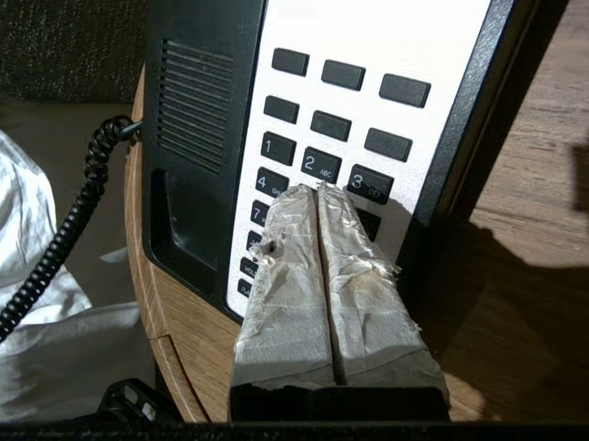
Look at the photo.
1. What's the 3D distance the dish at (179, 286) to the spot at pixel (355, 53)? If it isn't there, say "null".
null
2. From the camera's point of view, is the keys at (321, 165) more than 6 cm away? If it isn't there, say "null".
Yep
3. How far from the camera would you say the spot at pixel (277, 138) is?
15.2 cm
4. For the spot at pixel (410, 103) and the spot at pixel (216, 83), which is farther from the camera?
The spot at pixel (216, 83)
